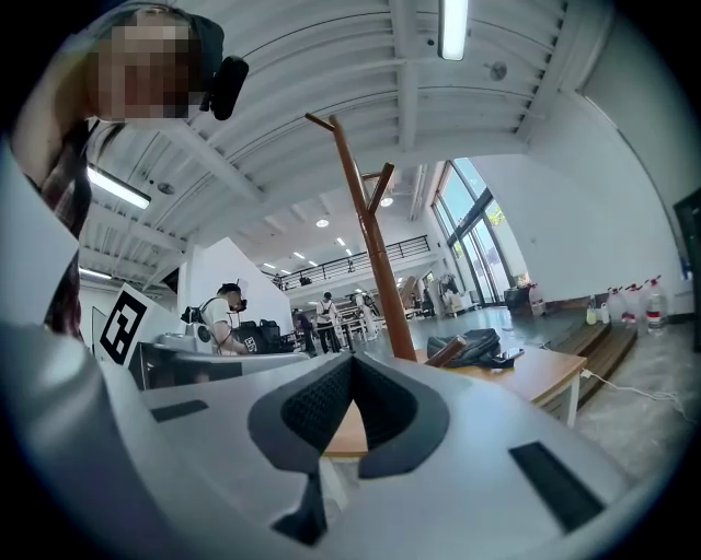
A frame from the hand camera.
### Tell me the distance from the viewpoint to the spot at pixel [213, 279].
It's about 2.5 metres away.

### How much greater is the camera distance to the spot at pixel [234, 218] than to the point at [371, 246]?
by 1.8 metres

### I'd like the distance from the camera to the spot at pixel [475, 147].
The depth is 1.5 metres.

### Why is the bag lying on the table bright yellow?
The bag on the table isn't yellow; it is black or very dark.

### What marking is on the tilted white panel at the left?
It has a black and white square marker pattern, like a fiducial tag.

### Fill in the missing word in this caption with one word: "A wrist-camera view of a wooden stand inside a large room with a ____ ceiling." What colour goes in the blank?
White

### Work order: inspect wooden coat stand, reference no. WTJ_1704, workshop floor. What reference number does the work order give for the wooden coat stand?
The work order gives the reference number WTJ_1704.

